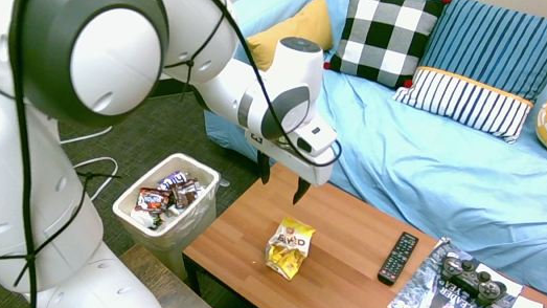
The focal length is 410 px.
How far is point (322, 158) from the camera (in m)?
0.734
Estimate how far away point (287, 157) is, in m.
0.798
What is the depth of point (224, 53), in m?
0.433
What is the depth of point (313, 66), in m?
0.646
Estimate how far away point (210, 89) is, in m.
0.652
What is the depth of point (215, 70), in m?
0.447
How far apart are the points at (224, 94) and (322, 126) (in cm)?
20.2
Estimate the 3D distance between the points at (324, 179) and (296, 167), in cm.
6.1
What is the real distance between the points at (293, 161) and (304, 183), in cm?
5.4
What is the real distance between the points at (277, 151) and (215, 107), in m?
0.191
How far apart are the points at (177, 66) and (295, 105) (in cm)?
25.2
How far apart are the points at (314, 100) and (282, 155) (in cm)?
14.4
